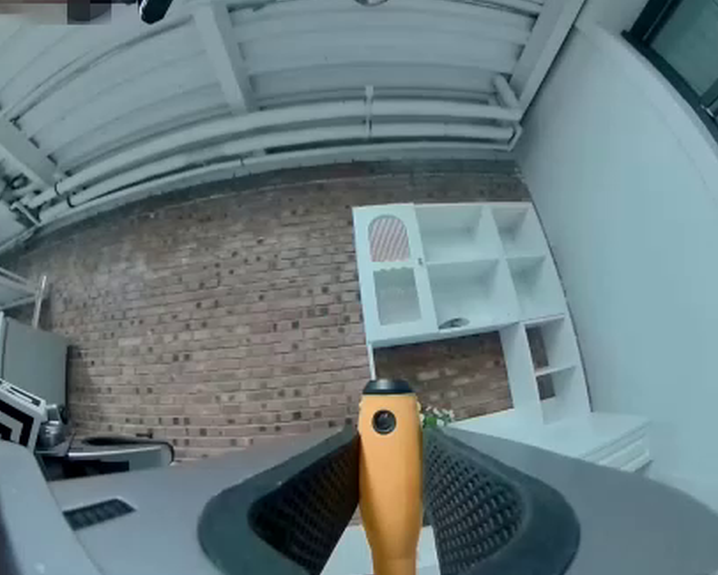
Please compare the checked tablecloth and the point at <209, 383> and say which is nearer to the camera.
No checked tablecloth in view.
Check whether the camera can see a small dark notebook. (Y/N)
N.
please estimate depth for the orange-handled screwdriver
(in m) A rough figure will do.
About 0.1 m.
